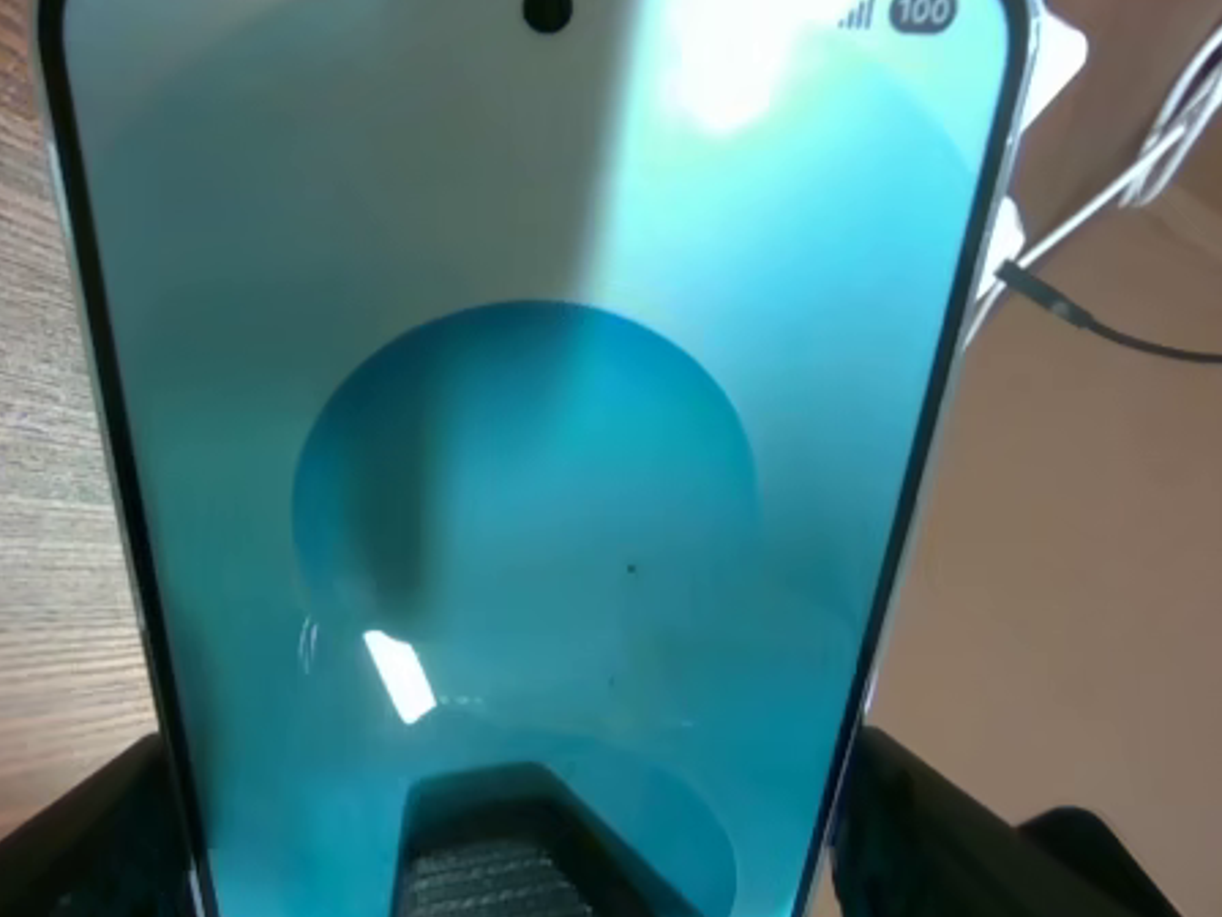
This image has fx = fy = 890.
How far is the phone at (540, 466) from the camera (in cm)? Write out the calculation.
Physical span ~ 7.0 cm
Endpoints: (113, 466), (923, 466)
Span in the image = 923 - 113 = 810 px
Depth = focal length * physical span / span in the image = 890 * 7.0 / 810 = 7.7 cm
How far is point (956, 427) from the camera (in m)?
0.751
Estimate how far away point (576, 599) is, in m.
0.084
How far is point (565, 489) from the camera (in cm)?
7.9
